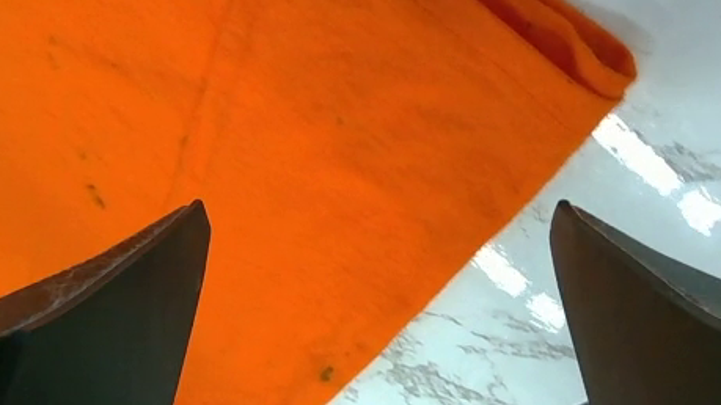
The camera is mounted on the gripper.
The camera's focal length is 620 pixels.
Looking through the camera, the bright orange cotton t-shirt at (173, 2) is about 9.6in away.
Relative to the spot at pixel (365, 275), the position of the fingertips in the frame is higher.
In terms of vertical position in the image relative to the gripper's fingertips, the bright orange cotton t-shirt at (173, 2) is further up.
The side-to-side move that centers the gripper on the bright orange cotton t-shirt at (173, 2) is 3.2in to the left.
